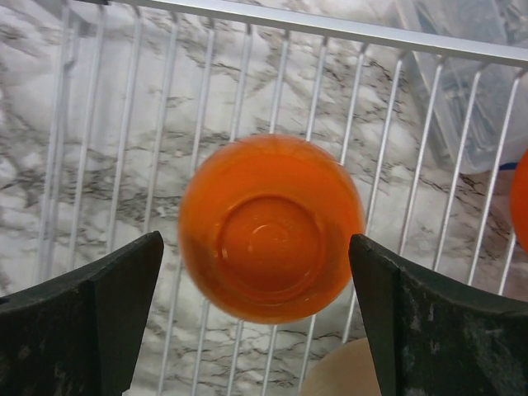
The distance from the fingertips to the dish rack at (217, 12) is 129 millimetres.
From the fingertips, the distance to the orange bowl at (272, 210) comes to 17 millimetres.
